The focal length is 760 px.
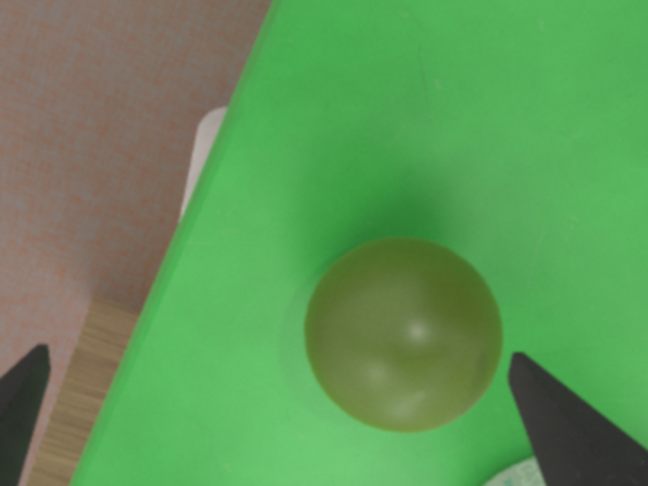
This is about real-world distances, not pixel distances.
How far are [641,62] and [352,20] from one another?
8.0 centimetres

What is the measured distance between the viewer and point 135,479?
0.273m

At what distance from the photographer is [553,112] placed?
0.725ft

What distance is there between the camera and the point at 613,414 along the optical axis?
0.274 metres

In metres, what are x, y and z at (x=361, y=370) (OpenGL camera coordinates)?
(0.009, -0.032, -0.195)

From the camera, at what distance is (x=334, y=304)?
0.201 m

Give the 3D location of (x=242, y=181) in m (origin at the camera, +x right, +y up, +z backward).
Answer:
(-0.024, 0.018, -0.222)

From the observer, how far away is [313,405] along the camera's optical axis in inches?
10.36

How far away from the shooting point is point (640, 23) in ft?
0.694

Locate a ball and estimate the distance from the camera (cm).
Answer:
[403,334], 19.1 cm

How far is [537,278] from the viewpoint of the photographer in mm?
246

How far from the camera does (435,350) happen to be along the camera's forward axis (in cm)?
19.1
